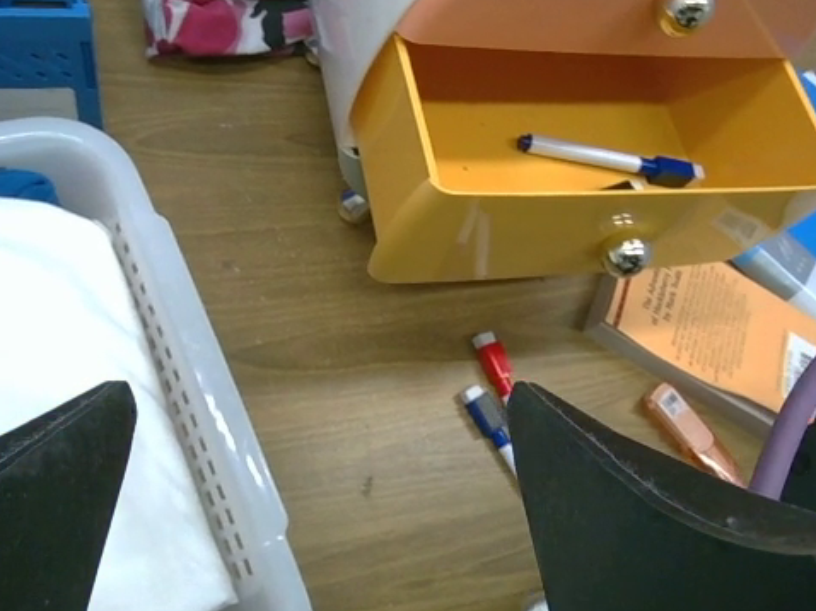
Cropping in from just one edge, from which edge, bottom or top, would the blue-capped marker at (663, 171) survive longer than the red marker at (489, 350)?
bottom
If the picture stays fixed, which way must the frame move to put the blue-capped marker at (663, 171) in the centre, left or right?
right
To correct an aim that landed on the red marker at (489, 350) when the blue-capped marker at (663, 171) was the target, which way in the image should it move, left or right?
right
